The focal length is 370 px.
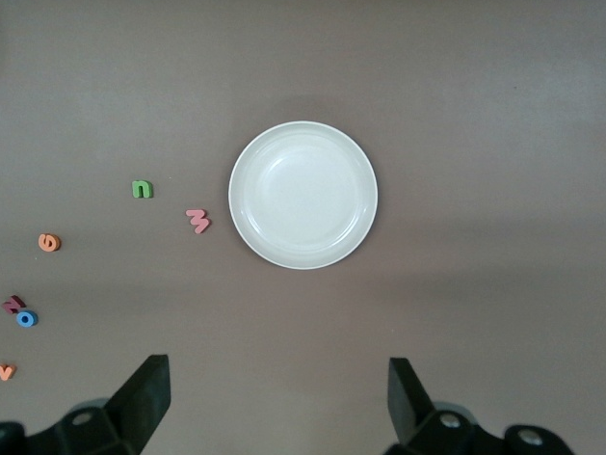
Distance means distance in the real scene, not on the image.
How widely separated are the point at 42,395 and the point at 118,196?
358mm

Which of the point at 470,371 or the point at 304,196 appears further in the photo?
the point at 470,371

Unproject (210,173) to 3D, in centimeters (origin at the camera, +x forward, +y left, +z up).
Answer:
(51.9, 12.8, 7.4)

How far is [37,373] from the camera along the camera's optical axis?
1.934ft

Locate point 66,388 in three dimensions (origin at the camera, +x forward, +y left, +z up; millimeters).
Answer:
(593, 378, -257)

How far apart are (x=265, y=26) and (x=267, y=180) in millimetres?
198

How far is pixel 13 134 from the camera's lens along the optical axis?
0.518 m

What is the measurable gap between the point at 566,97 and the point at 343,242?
1.153 ft

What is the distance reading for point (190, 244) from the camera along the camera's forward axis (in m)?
0.540

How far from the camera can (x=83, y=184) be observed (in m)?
0.528

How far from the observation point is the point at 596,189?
506 mm

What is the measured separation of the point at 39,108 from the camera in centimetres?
51.0

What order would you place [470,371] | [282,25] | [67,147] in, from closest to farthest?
[282,25] → [67,147] → [470,371]

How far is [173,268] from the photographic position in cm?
54.8

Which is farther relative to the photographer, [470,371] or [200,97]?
[470,371]

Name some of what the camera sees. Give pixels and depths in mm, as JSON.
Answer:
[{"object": "beige plate", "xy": [303, 195], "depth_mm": 516}]

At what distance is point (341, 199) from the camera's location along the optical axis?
51.4 cm

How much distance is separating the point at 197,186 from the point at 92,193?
0.152m
